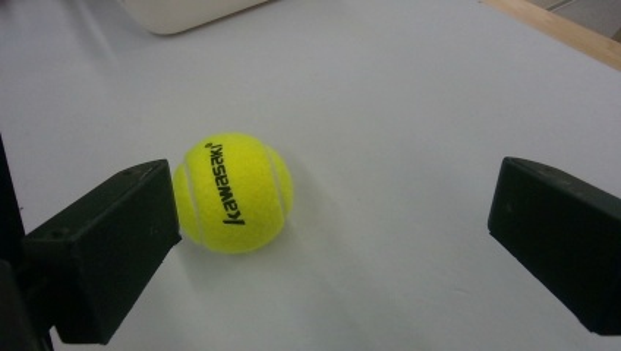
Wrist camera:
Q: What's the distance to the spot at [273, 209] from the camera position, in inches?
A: Its depth is about 6 in.
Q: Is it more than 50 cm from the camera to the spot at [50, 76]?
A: no
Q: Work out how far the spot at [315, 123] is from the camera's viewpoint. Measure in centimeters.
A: Around 26 cm.
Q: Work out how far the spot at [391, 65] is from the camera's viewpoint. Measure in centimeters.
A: Estimated at 31 cm.
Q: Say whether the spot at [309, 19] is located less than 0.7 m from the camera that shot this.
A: yes
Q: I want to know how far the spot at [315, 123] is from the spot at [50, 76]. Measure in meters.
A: 0.25 m
